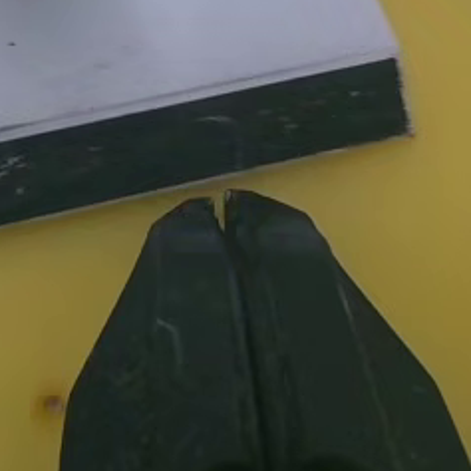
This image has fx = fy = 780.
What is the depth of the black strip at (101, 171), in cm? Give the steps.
Actual size ≈ 1.0 cm
Endpoints: (92, 124), (108, 200)
Size in pixels = √((108 − 92)² + (200 − 124)²) = 78 px
Depth = focal length × actual size ÷ size in pixels = 780 × 1.0 ÷ 78 = 10.0 cm
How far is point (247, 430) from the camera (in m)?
0.062
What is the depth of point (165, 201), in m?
0.111
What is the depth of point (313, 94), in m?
0.108
